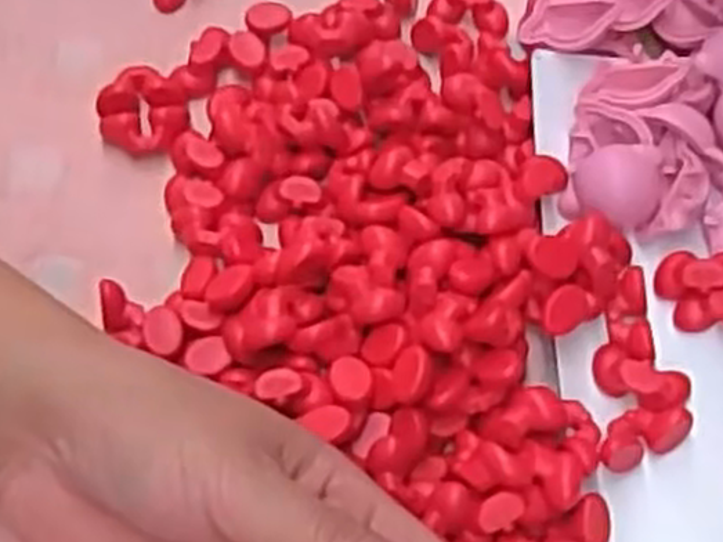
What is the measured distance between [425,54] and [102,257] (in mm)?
144

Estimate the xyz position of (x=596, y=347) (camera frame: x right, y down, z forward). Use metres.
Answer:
(0.078, 0.025, 0.362)

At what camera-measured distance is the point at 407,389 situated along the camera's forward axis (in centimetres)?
33.6

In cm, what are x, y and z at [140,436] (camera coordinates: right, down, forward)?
(-5.4, 4.1, 27.2)

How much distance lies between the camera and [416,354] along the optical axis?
340mm

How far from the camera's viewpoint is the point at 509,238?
360 mm

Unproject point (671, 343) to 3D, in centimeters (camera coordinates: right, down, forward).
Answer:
(10.4, 2.4, 36.6)

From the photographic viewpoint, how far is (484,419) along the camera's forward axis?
34.2cm

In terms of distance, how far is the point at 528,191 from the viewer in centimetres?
36.9

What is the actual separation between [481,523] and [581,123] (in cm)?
14.2

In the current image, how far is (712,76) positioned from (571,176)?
0.06 metres

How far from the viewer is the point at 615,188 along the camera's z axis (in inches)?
14.77

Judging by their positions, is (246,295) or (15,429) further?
(246,295)

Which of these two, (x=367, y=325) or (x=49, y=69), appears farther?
(x=49, y=69)

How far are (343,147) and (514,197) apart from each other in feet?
0.21

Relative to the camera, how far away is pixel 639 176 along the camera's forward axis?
373 millimetres

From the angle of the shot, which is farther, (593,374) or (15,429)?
(593,374)

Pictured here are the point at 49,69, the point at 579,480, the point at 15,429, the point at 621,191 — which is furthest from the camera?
the point at 49,69

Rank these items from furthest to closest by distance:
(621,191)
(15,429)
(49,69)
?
(49,69) → (621,191) → (15,429)

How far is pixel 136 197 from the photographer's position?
0.39 m

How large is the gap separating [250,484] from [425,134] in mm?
168

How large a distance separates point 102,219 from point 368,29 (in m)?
0.12

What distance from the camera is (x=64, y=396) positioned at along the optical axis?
28.3 cm
